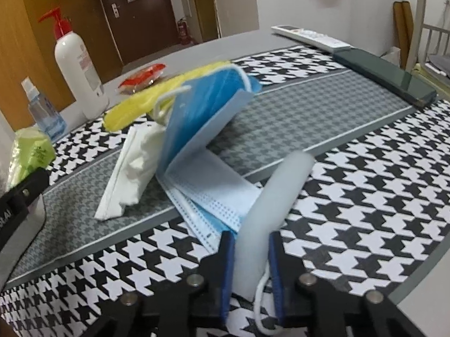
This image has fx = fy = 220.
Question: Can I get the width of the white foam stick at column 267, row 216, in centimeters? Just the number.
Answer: 2.1

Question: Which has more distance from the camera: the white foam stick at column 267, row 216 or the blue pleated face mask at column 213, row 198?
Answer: blue pleated face mask

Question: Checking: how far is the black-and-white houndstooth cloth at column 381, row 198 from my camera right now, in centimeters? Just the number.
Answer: 14.3

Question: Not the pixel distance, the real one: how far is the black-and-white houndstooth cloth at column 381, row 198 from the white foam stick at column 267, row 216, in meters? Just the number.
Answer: 0.088

